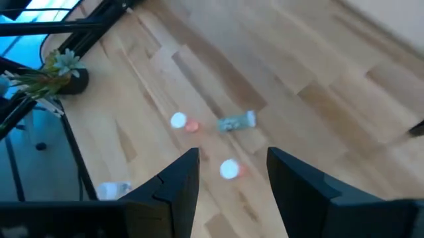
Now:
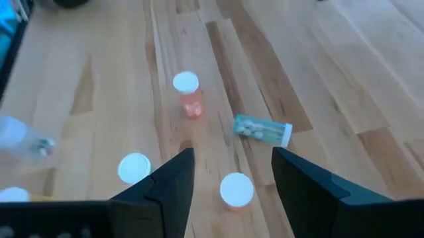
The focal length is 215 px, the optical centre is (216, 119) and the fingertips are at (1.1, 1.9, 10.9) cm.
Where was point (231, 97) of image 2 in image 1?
[213, 109]
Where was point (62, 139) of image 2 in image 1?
[132, 179]
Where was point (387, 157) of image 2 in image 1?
[320, 101]
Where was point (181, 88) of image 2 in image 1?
[178, 125]
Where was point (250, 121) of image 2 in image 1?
[228, 119]
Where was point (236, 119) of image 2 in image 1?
[220, 121]
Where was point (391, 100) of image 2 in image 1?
[313, 56]
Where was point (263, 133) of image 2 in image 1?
[239, 123]
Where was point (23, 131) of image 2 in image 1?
[115, 187]
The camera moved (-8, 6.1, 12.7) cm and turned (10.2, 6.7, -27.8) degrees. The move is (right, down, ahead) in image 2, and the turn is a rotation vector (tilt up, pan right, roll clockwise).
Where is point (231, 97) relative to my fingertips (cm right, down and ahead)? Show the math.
Match in image 1: (213, 109)
Lens distortion: small
With the camera's turn undone = (213, 109) rotated by (-10.2, -6.7, 27.8) degrees = (184, 140)
Shift in x = 184 - 231 = -47 px
Pixels from centre = 184 - 216 = -32 px
Depth = (focal length · move right - pixels from centre · move ahead) / shift = (215 · (-8) - (-32) · 12.7) / (-47) = (-1720 - (-406.4)) / (-47) = -1313.6 / (-47) = 27.9 cm
Right of the camera = (x - centre x) · depth / focal length = (231 - 216) · 27.9 / 215 = 1.9 cm
Down from the camera = (y - centre y) · depth / focal length = (97 - 119) · 27.9 / 215 = -2.9 cm
From the fingertips = (right, down, depth) - fingertips = (1.9, -2.9, 27.9) - (1.1, 1.9, 10.9) = (0.8, -4.8, 17.0) cm
If I closed now, would that point be between the fingertips? no
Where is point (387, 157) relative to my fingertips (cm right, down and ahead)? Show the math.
Match in image 1: (320, 101)
Lens distortion: small
With the camera's turn undone = (320, 101) rotated by (-10.2, -6.7, 27.8) degrees = (281, 181)
Shift in x = 281 - 387 = -106 px
Pixels from centre = 281 - 216 = 65 px
Depth = (focal length · move right - pixels from centre · move ahead) / shift = (215 · (-8) - 65 · 12.7) / (-106) = (-1720 - 825.5) / (-106) = -2545.5 / (-106) = 24.0 cm
Right of the camera ≈ 19.3 cm
Down from the camera ≈ 4.3 cm
From the fingertips = (right, down, depth) - fingertips = (19.3, 4.3, 24.0) - (1.1, 1.9, 10.9) = (18.2, 2.4, 13.1) cm
If I closed now, would that point be between the fingertips? no
